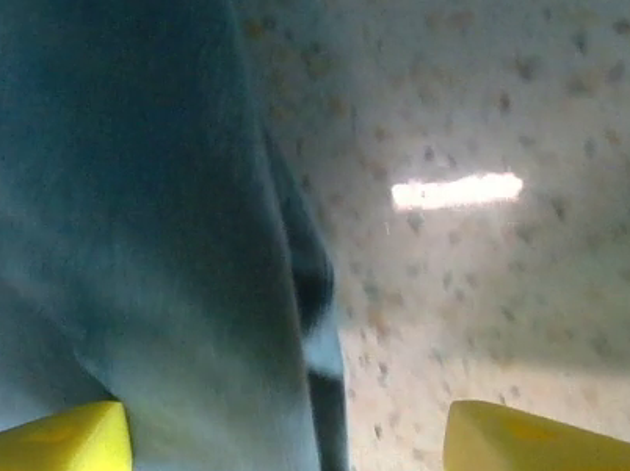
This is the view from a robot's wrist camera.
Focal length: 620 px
In the wrist view, the vertical jog that puts the tool tip in line with the grey cloth seen at (x=39, y=208) is three centimetres up.
To line up with the grey cloth seen at (x=39, y=208), the gripper must shift left.
The gripper's remaining advance to be level with the grey cloth seen at (x=39, y=208) is two centimetres.
